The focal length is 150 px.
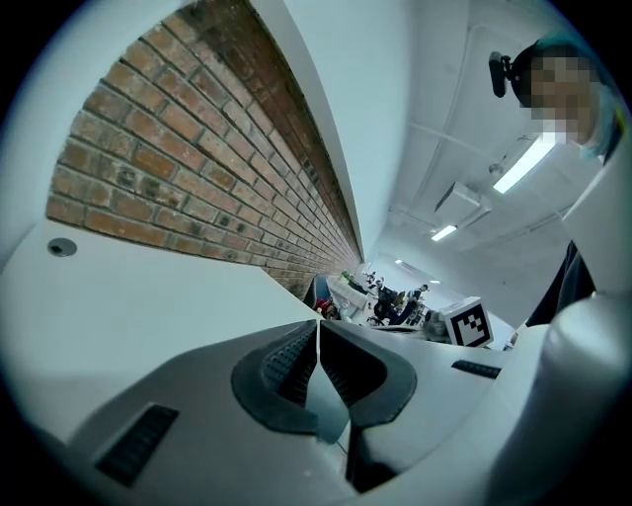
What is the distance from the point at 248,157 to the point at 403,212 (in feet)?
14.436

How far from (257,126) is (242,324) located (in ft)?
1.913

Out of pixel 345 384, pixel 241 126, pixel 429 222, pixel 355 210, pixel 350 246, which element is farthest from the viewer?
pixel 429 222

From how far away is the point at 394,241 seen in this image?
14.910 ft

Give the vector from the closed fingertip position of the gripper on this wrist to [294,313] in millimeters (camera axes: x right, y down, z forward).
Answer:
(-84, 170, 380)

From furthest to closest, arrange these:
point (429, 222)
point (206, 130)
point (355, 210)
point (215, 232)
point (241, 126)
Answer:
point (429, 222)
point (355, 210)
point (215, 232)
point (241, 126)
point (206, 130)

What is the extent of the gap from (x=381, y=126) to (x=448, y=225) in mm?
3161

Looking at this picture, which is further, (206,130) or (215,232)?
(215,232)

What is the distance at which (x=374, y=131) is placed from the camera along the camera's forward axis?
773 millimetres

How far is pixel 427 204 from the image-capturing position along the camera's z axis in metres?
2.978

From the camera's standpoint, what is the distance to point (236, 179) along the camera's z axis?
44.0cm

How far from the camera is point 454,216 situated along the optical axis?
2307 millimetres

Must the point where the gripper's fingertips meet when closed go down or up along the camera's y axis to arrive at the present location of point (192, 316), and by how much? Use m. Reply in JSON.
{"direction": "down", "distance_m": 0.075}

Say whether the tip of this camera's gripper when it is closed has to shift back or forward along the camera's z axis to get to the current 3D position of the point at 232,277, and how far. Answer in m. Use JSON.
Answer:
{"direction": "forward", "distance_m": 0.366}

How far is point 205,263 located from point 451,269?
569.4 cm

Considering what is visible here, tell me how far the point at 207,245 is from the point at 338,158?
0.707 metres

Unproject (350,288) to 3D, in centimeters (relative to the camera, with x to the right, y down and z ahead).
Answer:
(46.0, 54.0, 201.0)

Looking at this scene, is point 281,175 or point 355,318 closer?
point 281,175

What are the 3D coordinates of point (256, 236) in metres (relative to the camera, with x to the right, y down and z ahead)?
(-0.273, -0.057, 0.643)

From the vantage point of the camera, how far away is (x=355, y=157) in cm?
74.1

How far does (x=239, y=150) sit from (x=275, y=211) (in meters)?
0.314

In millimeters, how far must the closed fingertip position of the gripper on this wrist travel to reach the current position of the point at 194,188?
480

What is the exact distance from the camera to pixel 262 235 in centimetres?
67.0

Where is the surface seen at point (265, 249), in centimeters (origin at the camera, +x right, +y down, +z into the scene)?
(-26.3, 0.1, 73.6)

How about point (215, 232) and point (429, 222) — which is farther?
point (429, 222)

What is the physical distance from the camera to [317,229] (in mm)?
1127

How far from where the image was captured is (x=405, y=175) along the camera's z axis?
2.619 m
